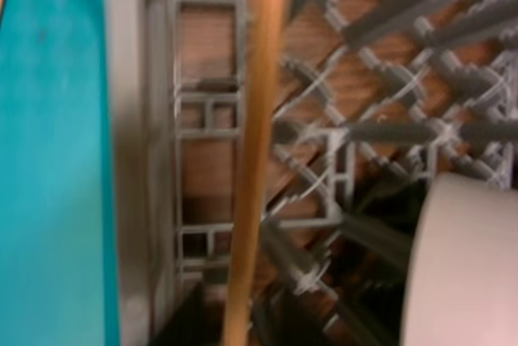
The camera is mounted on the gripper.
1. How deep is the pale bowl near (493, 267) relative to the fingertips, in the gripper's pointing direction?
The approach depth from the fingertips to the pale bowl near (493, 267) is about 2.0cm.
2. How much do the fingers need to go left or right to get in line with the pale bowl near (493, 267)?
The left/right gap between the gripper fingers and the pale bowl near (493, 267) measures 8.5cm to the right.
